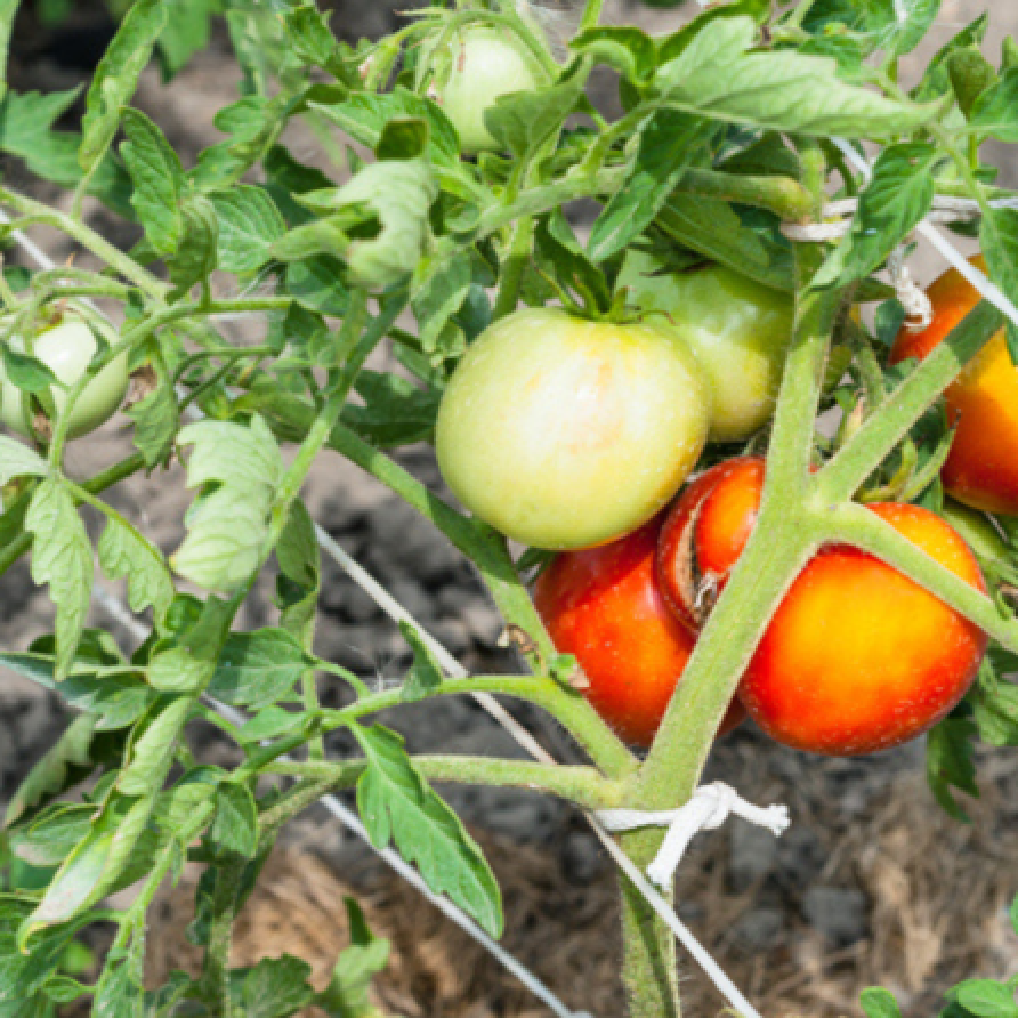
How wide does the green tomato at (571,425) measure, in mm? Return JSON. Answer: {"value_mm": 68}
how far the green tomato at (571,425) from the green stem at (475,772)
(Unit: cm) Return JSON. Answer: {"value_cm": 10.9}
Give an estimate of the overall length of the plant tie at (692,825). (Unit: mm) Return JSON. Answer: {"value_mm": 48}
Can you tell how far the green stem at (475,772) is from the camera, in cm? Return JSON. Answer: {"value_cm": 61.1}
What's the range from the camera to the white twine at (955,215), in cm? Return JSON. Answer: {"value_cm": 57.3}
